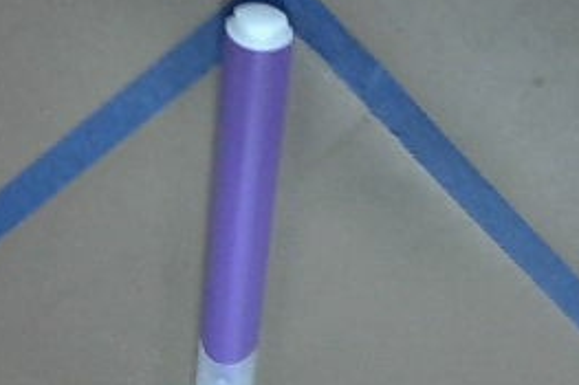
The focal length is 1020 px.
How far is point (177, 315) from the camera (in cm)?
27.7
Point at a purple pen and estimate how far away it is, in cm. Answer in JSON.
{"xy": [258, 38], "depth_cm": 22.6}
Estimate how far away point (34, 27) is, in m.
0.238
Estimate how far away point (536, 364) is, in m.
0.287
